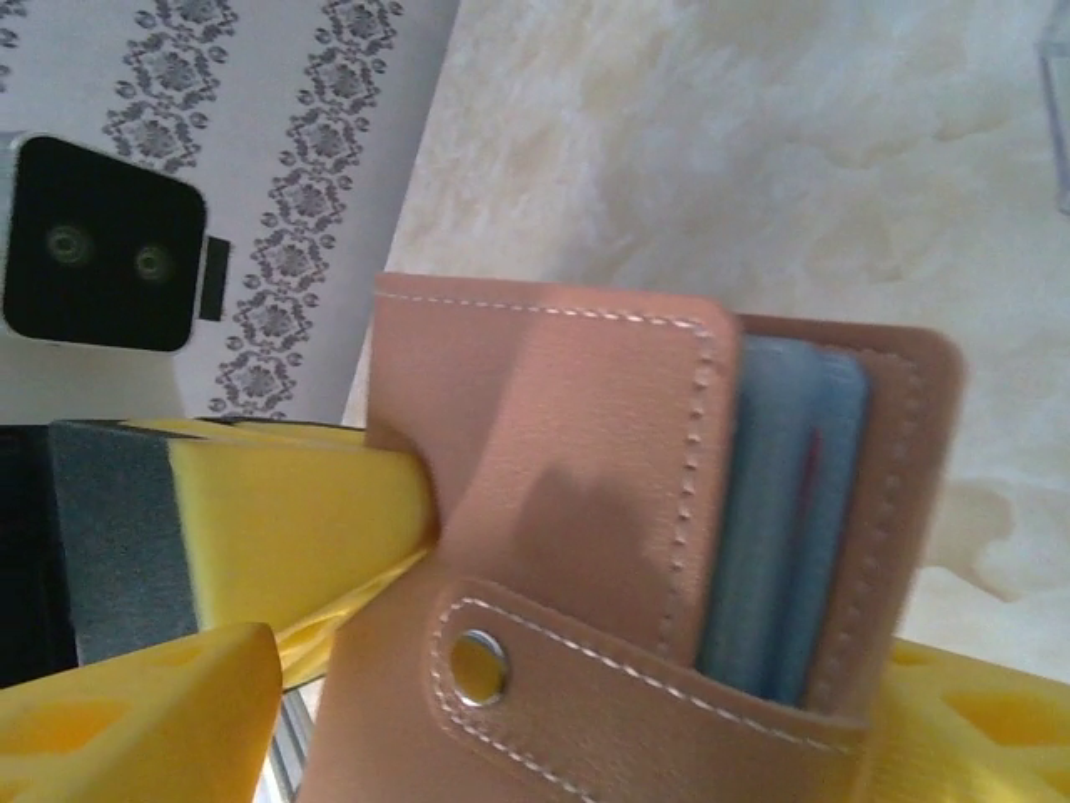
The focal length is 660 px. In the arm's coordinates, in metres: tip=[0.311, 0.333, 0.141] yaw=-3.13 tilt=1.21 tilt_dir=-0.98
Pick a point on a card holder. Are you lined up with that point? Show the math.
Card holder: at (569, 485)
Going straight down, the gripper lands at: (968, 679)
Gap right in the image: about 0.023 m (measured parallel to the ground, though from here the point appears left of the landing spot)
Gap up in the image: about 0.018 m
Image right, in the arm's axes = (cos(yaw), sin(yaw)) = (cos(-3.13), sin(-3.13)) = (-1.000, -0.012)
Image up, in the arm's axes = (-sin(yaw), cos(yaw)) = (0.012, -1.000)
Move = gap right * image right + gap up * image up = 0.023 * (-1.000, -0.012) + 0.018 * (0.012, -1.000) = (-0.023, -0.018) m
New position = tip + move = (0.311, 0.333) + (-0.023, -0.018) = (0.288, 0.315) m
Distance to move = sqrt((-0.023)^2 + (-0.018)^2) = 0.029 m
Lined up (within 0.02 m)? 0.029 >= 0.02, so no
